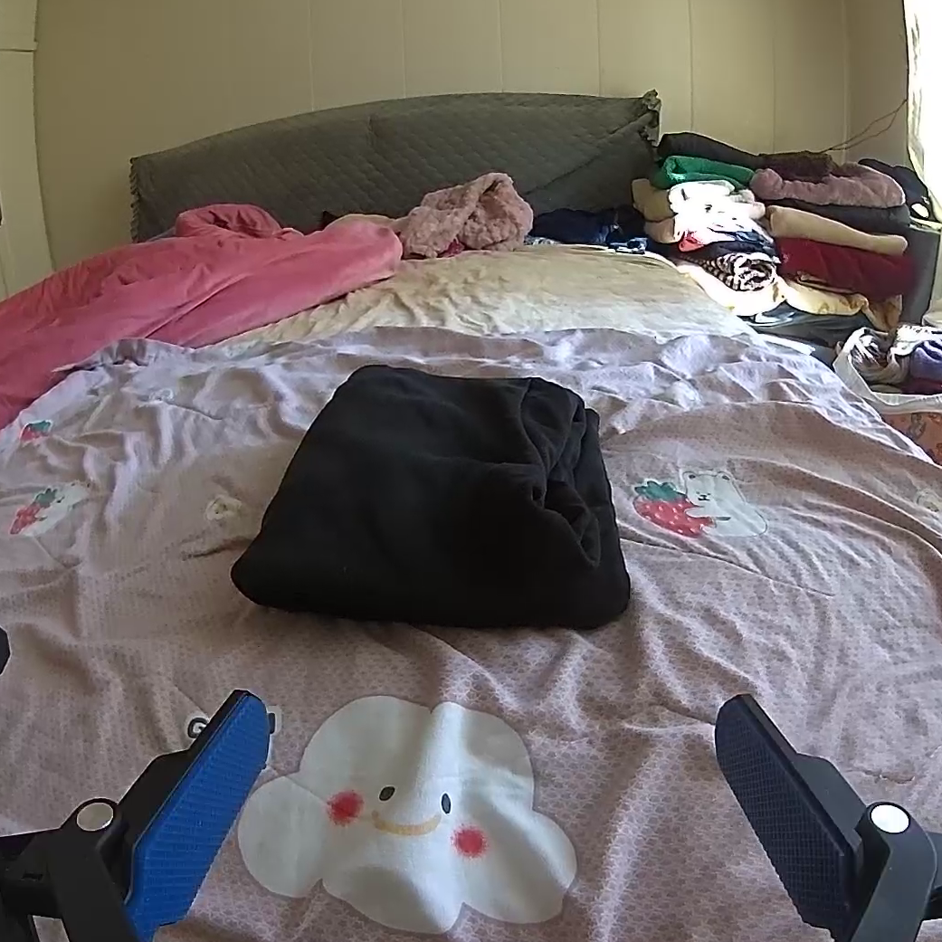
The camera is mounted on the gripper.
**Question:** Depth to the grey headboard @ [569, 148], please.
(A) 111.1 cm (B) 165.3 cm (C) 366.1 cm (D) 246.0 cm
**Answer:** B

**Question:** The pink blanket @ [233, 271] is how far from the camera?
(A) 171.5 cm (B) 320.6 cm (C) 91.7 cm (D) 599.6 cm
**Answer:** C

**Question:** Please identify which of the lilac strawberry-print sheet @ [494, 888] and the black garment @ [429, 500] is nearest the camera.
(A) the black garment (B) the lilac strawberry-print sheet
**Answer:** B

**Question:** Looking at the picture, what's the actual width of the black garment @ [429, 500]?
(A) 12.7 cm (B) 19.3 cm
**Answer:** B

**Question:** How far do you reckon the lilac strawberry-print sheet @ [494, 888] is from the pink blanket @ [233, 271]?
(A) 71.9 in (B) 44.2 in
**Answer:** B

